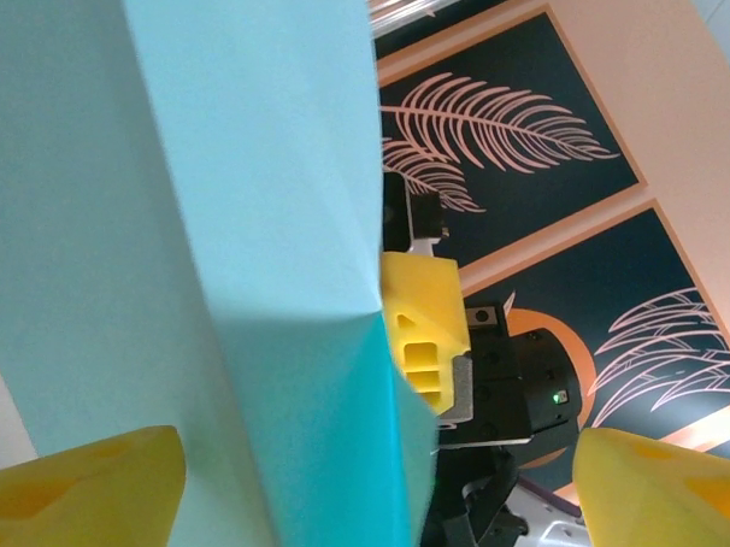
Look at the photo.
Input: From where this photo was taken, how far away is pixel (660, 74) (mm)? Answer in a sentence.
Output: The camera sees pixel (660, 74) at a depth of 721 millimeters.
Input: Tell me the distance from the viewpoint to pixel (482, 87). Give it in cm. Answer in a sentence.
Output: Pixel (482, 87) has a depth from the camera of 74 centimeters.
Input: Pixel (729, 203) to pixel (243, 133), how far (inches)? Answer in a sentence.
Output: The actual distance between pixel (729, 203) and pixel (243, 133) is close to 33 inches.
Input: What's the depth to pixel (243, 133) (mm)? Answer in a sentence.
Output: The distance between the lens and pixel (243, 133) is 86 millimeters.
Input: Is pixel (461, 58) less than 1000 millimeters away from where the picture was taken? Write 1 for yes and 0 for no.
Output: 1
